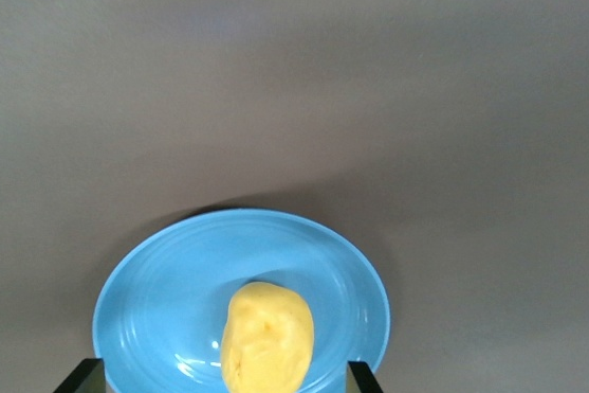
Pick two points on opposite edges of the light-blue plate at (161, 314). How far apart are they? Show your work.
Actual span ≈ 19.5 cm
Opposite edges: (93, 325), (389, 325)
Span in the image = 389 − 93 = 296 px
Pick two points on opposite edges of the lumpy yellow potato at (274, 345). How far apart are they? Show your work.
Actual span ≈ 5.9 cm
Opposite edges: (221, 345), (312, 345)
Span in the image = 312 − 221 = 91 px
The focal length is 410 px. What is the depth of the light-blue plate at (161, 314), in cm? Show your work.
Depth = focal length × actual span / span in the image = 410 × 19.5 / 296 = 27.0 cm
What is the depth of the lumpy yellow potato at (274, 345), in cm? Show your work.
Depth = focal length × actual span / span in the image = 410 × 5.9 / 91 = 26.6 cm
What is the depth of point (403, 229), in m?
0.274
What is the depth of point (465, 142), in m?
0.252
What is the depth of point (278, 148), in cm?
24.6
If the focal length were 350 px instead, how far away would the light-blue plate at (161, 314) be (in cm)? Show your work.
Depth = focal length × actual span / span in the image = 350 × 19.5 / 296 = 23.1 cm
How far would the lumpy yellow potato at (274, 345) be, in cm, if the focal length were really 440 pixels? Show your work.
Depth = focal length × actual span / span in the image = 440 × 5.9 / 91 = 28.5 cm
